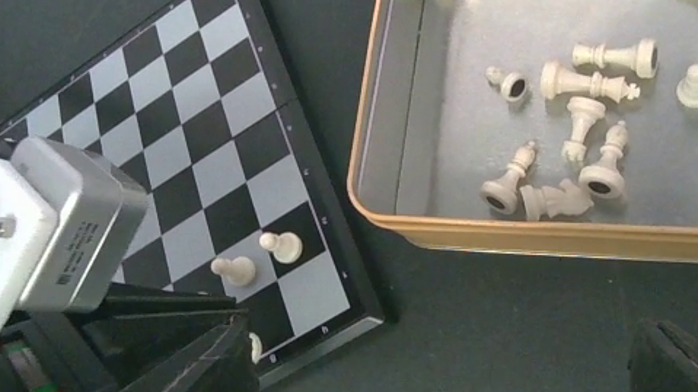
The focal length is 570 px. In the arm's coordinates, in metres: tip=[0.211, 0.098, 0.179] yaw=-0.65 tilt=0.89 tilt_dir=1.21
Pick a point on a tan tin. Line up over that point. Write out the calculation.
Tan tin: pixel (592, 232)
Going straight down, the gripper lands at: (573, 375)
Offset right in the picture ≈ 0.019 m
Offset up in the picture ≈ 0.050 m
Picture right, in the arm's axes = (cos(yaw), sin(yaw)) = (cos(-0.65), sin(-0.65)) = (0.796, -0.605)
Picture up, in the arm's axes = (-sin(yaw), cos(yaw)) = (0.605, 0.796)
Move = offset right × picture right + offset up × picture up = 0.019 × (0.796, -0.605) + 0.050 × (0.605, 0.796) = (0.045, 0.028) m
Goal = tip + move = (0.211, 0.098) + (0.045, 0.028) = (0.256, 0.126) m
Distance to move = √(0.045² + 0.028²) = 0.053 m
Lined up to begin with (within 0.02 m)? 0.053 ≥ 0.02, so no
